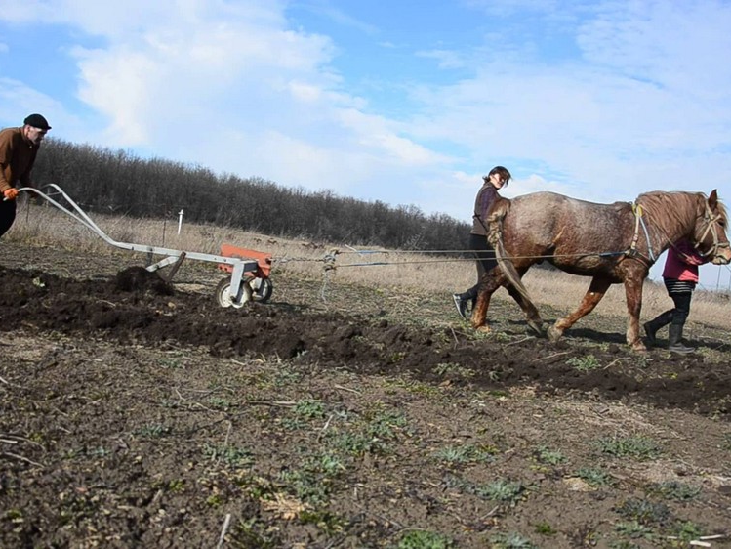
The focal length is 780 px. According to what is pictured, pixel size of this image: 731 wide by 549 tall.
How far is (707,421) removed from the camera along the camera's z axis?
597 cm

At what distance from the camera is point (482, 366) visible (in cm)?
670

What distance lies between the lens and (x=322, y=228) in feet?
187

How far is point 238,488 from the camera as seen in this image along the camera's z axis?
351 centimetres

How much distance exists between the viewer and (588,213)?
8.81 meters

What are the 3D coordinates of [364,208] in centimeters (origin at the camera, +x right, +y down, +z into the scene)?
(-9, -513, 6088)

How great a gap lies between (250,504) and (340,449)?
2.89 ft

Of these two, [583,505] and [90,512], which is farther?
[583,505]

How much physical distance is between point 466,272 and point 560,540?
807 inches

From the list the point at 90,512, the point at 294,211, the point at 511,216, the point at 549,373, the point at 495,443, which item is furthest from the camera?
the point at 294,211

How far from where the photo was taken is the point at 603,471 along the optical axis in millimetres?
4402

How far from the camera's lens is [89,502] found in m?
3.14

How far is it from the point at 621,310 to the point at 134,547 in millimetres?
15735

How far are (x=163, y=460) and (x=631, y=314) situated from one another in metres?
6.85

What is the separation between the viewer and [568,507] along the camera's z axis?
151 inches

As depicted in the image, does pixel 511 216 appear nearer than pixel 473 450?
No

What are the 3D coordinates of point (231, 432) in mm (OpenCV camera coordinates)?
(-726, 855, 4215)

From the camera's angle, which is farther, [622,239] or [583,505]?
[622,239]

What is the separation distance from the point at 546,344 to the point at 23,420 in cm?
569

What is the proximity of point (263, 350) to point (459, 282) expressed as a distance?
1292 cm

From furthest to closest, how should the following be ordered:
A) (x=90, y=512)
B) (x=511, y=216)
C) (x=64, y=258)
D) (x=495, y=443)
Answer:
(x=64, y=258) → (x=511, y=216) → (x=495, y=443) → (x=90, y=512)

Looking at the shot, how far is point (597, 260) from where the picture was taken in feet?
29.2

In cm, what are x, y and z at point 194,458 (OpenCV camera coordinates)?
(-83, 89, 375)
